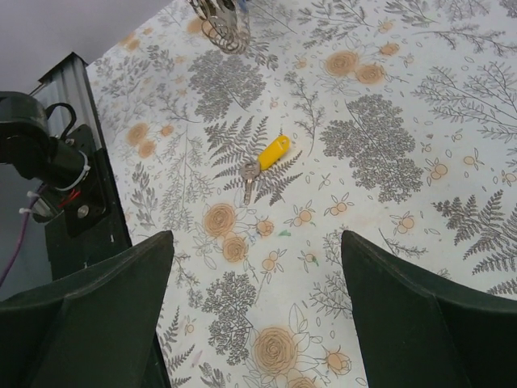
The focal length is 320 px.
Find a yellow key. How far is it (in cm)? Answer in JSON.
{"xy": [279, 147], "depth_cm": 35.0}
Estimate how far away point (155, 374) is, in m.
0.315
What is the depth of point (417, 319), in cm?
7.6
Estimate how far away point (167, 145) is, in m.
0.437
